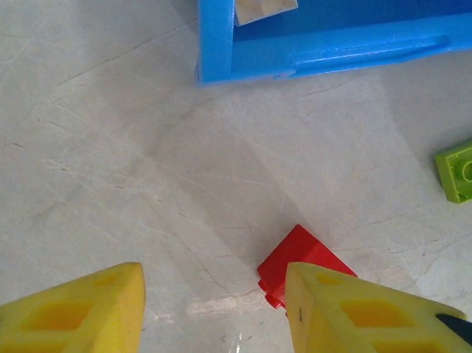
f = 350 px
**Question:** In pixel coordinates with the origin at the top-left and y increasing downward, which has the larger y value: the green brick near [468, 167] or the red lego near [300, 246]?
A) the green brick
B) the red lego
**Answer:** B) the red lego

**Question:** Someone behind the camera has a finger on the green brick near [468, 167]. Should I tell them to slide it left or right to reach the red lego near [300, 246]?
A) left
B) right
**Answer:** A) left

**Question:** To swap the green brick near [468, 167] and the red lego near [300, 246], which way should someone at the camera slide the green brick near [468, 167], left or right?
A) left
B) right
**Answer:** A) left

